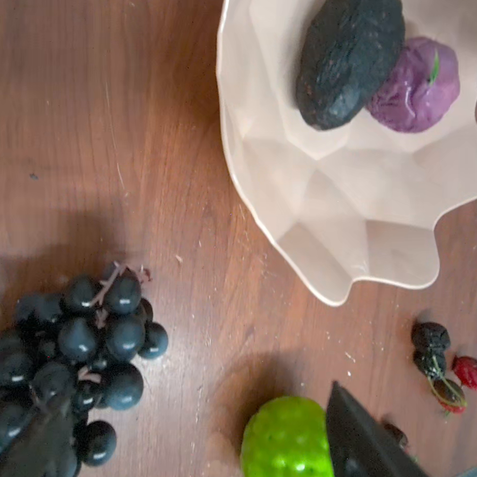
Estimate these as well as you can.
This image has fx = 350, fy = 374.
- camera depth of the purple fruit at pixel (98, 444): 16 centimetres
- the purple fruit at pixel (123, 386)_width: 2 centimetres
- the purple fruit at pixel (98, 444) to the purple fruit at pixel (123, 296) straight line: 7 centimetres
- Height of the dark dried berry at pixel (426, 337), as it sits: 2 centimetres
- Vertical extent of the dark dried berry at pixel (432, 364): 2 centimetres
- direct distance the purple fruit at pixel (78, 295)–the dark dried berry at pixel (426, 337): 35 centimetres
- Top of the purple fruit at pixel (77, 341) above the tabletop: 5 centimetres
